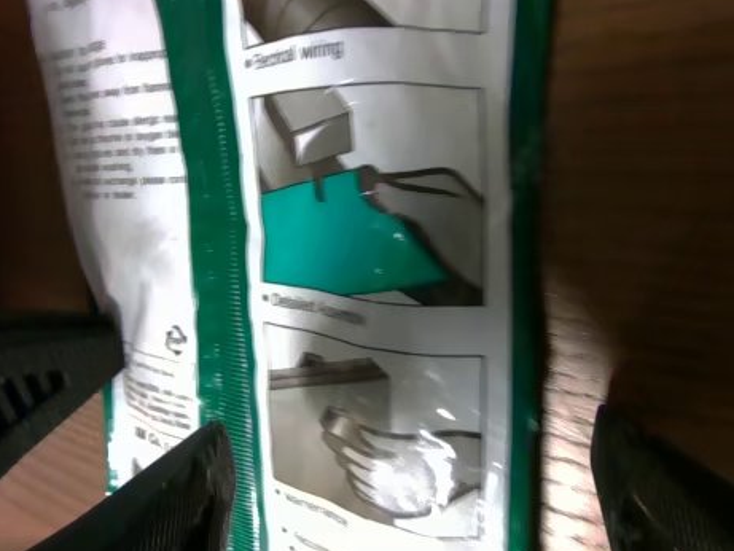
how far away is pixel (86, 454) from the camera in this shot
Report lengths in meters.
Its depth is about 0.183 meters.
the depth at pixel (413, 67)? Report lengths in meters.
Around 0.095 meters.
How much distance separates the camera from pixel (488, 515)? Report lengths in meters.
About 0.109 meters.
What distance is there between pixel (413, 67) and pixel (327, 260)? Report lengths in meters.
Around 0.042 meters.
Which lies at a shorter distance from the camera: pixel (54, 394) or pixel (327, 260)?
Looks like pixel (327, 260).
Could you figure out which of pixel (416, 185) and pixel (155, 16) is farther away?
Pixel (155, 16), it's more distant.
Straight-line distance, pixel (416, 185) to pixel (54, 394)? Report lengths in meters.
roughly 0.111 meters
